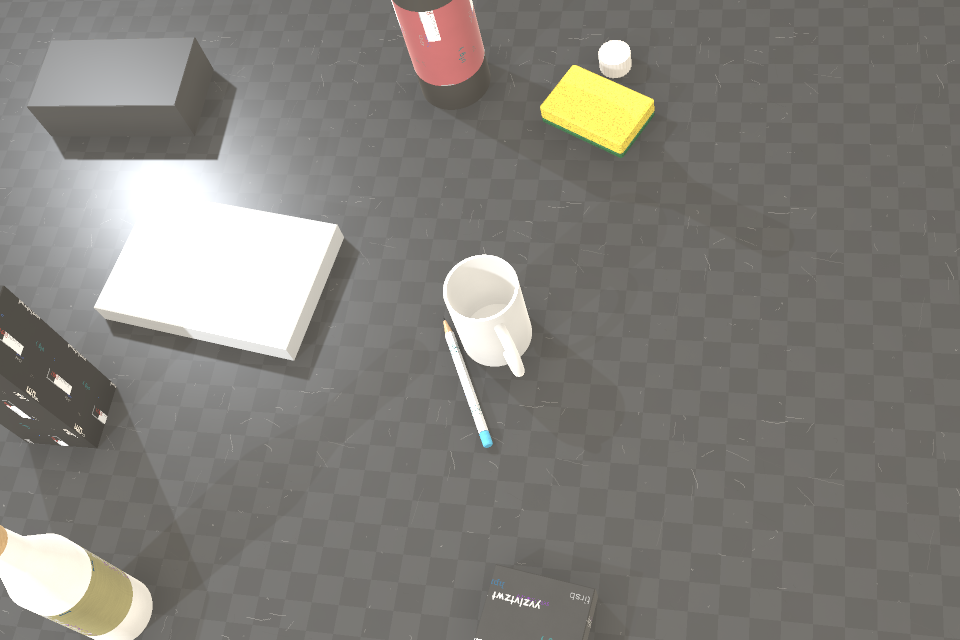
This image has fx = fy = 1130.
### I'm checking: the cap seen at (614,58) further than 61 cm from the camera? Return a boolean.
True

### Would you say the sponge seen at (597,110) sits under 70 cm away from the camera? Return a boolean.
False

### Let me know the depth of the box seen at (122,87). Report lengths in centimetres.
Around 121.9 cm.

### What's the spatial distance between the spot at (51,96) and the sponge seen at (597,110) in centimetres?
Around 59.5 cm.

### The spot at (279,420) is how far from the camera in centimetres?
Around 106.5 cm.

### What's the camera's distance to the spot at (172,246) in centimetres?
Around 114.7 cm.

